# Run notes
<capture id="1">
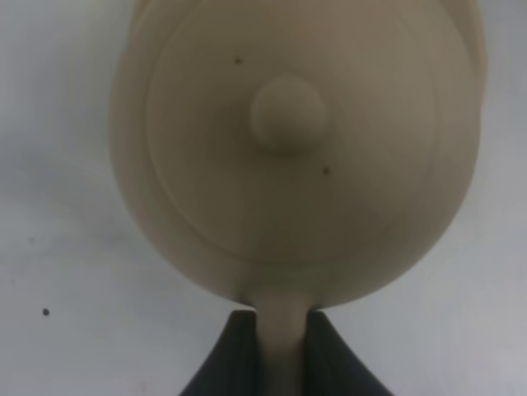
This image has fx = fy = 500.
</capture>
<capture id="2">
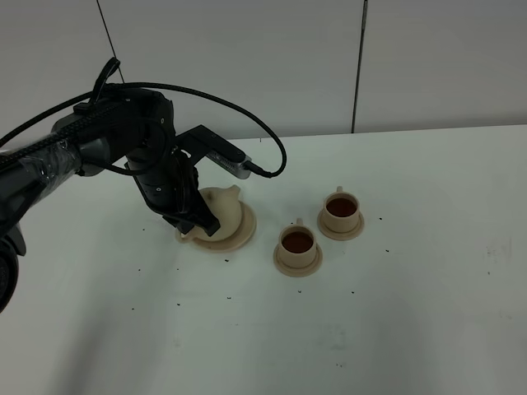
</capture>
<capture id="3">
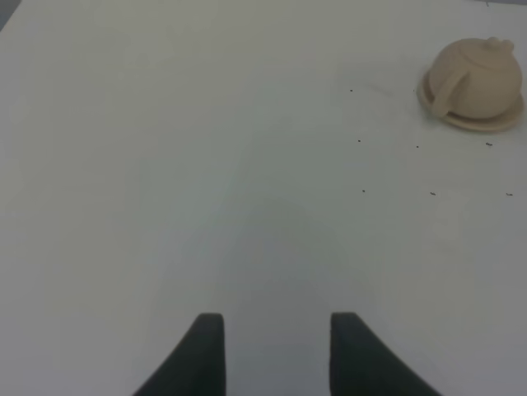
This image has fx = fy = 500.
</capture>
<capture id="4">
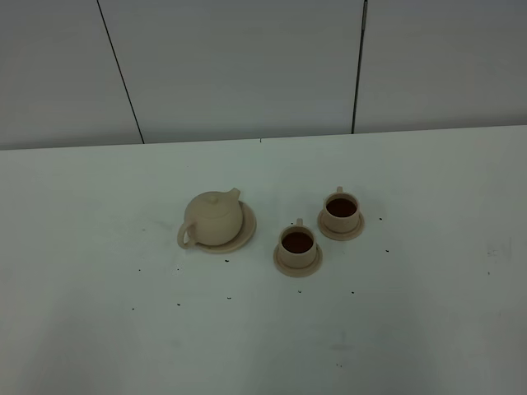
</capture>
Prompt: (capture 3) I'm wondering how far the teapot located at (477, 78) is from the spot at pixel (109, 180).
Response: Estimated: 32 cm.

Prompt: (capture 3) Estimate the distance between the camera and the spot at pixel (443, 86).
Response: Its depth is about 43 cm.

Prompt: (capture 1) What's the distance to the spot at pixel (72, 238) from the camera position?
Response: 18 cm or so.

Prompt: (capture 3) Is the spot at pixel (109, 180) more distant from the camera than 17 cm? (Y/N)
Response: Y.

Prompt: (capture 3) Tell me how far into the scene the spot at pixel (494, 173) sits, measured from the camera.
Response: Looks like 43 cm.

